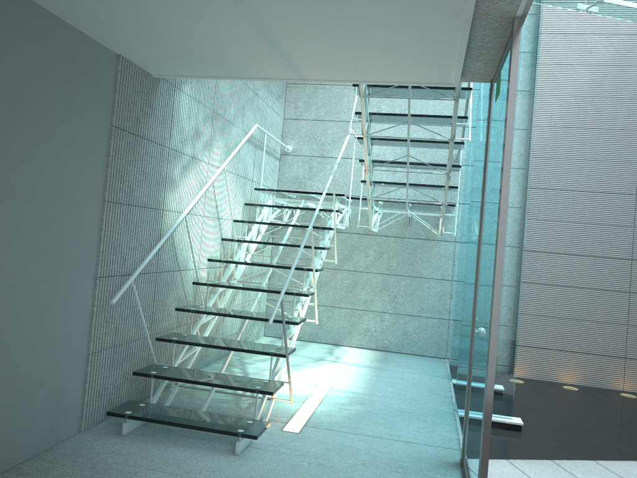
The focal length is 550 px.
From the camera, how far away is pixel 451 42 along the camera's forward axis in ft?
7.76

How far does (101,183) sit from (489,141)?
2.03 meters

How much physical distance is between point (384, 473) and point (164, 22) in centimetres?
235

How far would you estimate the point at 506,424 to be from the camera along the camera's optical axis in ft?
12.2

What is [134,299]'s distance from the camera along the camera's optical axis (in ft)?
10.8

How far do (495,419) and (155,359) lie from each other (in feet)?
7.50

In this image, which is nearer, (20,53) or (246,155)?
(20,53)

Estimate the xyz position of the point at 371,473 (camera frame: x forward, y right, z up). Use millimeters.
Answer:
(2674, 255, -1232)

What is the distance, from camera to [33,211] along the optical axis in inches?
95.3

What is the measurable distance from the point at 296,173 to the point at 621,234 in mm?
3314

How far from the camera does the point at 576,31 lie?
5457mm

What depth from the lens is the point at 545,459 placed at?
3.25 m

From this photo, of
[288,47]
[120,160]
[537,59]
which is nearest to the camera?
[288,47]

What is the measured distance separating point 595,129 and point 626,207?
80cm

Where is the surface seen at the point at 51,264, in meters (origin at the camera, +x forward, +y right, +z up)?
(2.56, -1.24, -0.21)

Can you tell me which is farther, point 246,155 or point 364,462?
point 246,155

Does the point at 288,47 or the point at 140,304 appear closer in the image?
the point at 288,47

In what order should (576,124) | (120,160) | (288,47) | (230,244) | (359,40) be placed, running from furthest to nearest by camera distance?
(576,124), (230,244), (120,160), (288,47), (359,40)

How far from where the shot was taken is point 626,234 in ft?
17.3

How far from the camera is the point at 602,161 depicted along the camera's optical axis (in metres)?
5.34

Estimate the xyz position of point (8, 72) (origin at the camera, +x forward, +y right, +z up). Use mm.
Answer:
(2215, -1246, 592)

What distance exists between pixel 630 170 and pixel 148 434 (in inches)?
190

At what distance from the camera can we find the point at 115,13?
238 centimetres
